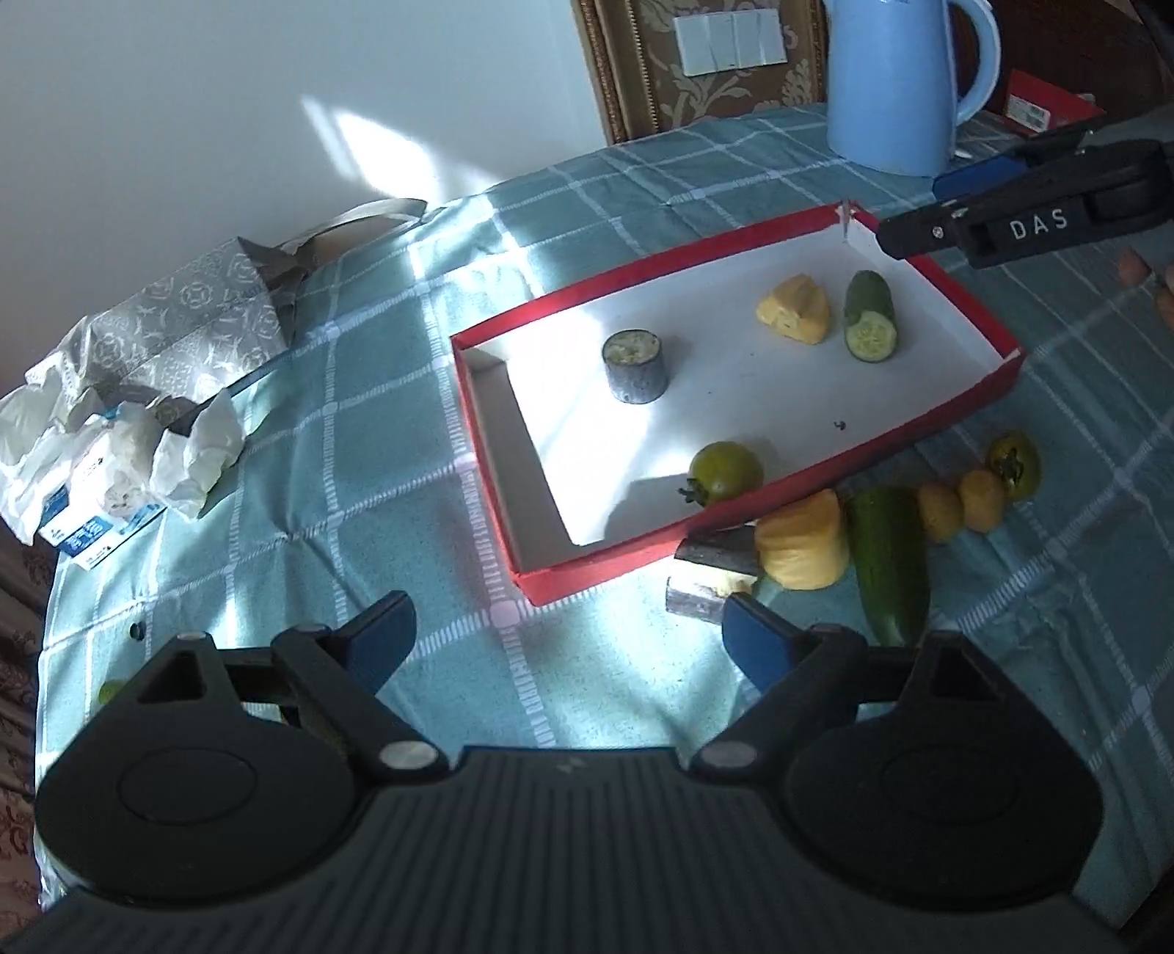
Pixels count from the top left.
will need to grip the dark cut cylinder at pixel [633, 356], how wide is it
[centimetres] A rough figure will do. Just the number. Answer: 3
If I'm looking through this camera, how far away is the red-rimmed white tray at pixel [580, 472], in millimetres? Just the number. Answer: 293
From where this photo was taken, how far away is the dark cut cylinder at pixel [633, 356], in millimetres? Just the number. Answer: 288
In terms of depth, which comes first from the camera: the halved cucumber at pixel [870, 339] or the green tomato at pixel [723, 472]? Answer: green tomato
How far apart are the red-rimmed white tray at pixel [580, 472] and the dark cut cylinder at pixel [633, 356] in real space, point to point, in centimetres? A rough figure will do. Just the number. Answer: 7
